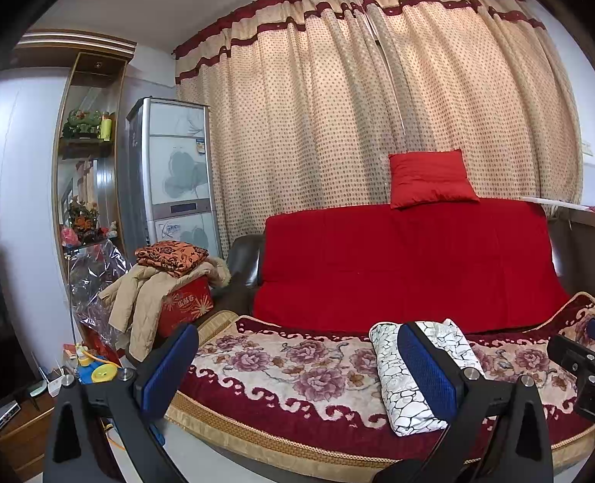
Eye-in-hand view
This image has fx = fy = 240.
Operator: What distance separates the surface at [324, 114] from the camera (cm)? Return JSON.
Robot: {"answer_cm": 117.2}
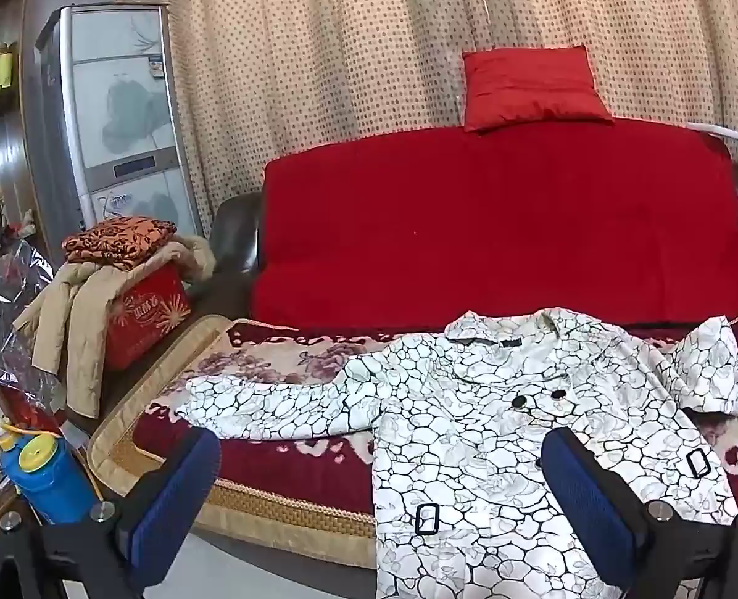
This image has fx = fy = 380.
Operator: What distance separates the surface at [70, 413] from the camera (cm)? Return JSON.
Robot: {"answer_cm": 63.1}
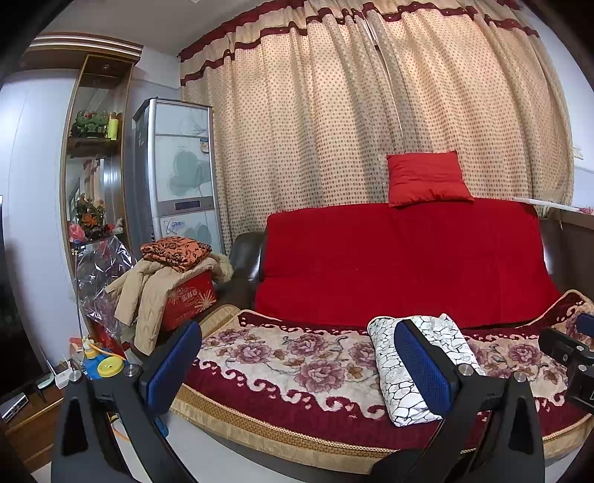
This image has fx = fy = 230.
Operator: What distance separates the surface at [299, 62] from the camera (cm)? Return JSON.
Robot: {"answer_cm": 105.4}
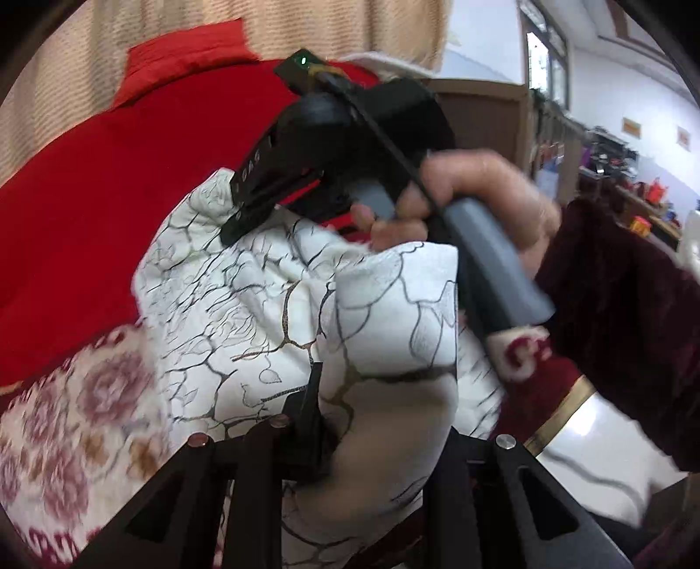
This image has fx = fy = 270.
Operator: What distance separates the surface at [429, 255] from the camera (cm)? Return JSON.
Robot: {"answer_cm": 6.7}
